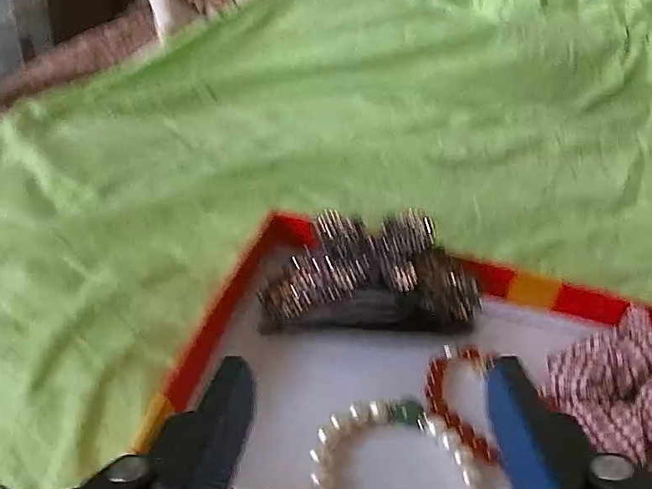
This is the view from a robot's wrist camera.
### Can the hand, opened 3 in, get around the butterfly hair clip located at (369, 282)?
yes

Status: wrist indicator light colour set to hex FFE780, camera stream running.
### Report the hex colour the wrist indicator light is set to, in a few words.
Hex FFE780

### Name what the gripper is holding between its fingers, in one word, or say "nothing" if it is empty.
Nothing

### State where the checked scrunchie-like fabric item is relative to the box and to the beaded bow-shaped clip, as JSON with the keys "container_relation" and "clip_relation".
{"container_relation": "in the box", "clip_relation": "to the right of the clip"}

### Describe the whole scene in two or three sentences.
A shallow box with a white inside and a red and yellow rim sits on a wrinkled green cloth. In it are a dark, beaded bow-shaped clip, a string of pearly white beads, a string of reddish-brown beads and a checked gathered fabric item. Two gripper fingers reach in from the bottom of the slightly blurry picture.

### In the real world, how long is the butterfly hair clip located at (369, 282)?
3.6 in

